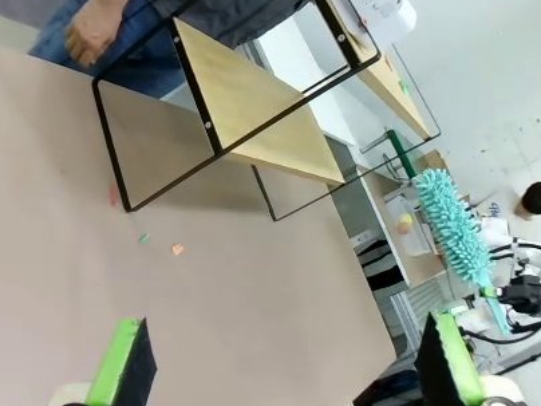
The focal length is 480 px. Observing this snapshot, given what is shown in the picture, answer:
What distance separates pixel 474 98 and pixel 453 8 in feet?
2.140

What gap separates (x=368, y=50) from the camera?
0.522m

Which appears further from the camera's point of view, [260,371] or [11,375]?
[260,371]

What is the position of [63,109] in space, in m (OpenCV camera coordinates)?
(-0.282, -0.128, 0.611)

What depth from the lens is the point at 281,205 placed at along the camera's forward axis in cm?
106.0

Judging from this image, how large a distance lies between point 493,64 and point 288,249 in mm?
2409

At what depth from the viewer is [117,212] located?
613mm

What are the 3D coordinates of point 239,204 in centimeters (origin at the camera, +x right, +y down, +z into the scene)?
(-6.2, 0.3, 94.3)

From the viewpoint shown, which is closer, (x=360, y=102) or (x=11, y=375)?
(x=11, y=375)

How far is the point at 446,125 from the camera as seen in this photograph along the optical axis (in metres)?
2.845

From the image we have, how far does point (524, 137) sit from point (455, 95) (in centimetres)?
51.1

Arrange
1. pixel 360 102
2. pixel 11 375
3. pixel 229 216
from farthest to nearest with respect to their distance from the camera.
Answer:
pixel 360 102 → pixel 229 216 → pixel 11 375

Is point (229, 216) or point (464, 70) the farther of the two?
point (464, 70)

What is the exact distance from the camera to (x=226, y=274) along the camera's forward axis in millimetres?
769

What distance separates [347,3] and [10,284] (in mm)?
477

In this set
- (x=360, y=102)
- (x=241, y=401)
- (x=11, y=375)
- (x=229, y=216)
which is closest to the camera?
(x=11, y=375)

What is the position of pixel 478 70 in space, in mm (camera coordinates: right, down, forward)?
(1312, -836, 2783)

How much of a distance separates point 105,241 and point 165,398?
0.203 m

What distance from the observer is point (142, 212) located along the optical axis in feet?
2.174

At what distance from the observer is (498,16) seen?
254.1 centimetres

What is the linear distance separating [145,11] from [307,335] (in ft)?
2.122

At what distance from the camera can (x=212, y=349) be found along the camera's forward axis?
2.099ft

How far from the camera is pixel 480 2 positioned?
2.357 meters
